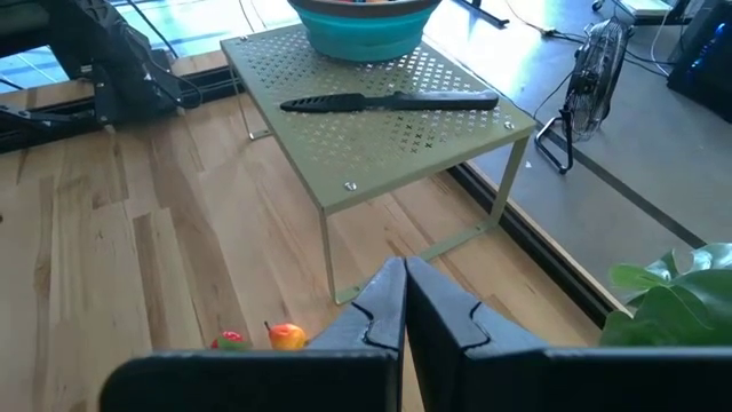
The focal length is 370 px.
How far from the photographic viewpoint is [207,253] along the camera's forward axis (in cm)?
43.1

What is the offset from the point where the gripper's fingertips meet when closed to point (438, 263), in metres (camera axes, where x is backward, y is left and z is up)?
(-0.319, -0.065, -0.049)

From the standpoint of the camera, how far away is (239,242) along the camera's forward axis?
443 millimetres

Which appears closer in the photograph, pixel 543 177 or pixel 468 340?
pixel 468 340

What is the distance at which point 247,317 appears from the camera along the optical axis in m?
0.379

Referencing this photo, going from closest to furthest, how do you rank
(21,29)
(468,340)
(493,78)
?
(468,340) → (21,29) → (493,78)

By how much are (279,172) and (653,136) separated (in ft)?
7.460

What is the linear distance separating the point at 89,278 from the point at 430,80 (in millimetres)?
437

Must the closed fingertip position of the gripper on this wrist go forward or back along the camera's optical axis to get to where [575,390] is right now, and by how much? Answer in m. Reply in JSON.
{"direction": "back", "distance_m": 0.075}

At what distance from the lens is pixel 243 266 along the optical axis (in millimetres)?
420

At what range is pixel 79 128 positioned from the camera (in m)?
0.568

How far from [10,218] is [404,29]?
533 millimetres

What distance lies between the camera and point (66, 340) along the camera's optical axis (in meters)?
0.358

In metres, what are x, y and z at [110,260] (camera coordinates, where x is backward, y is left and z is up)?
(-0.421, 0.303, -0.063)

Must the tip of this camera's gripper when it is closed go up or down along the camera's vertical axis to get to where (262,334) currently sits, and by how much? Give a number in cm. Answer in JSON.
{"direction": "down", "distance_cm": 11.0}

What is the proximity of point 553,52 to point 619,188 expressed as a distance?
133.0 centimetres

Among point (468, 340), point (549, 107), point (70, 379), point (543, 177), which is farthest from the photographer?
point (549, 107)

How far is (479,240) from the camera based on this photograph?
0.453m

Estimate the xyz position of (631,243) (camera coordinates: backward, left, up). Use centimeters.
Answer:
(-153.1, -108.1, -15.8)

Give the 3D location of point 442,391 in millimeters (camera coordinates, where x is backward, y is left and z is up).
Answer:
(-69, -13, -35)

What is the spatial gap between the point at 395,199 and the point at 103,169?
418 millimetres

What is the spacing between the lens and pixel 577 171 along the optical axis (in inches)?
71.21

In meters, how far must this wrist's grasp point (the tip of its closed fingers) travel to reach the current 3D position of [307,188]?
0.211

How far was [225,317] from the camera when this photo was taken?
378 millimetres

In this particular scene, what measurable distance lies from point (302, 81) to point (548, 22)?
127.86 inches

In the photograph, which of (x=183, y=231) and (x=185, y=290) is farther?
(x=183, y=231)

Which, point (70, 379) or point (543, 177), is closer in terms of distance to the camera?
point (70, 379)
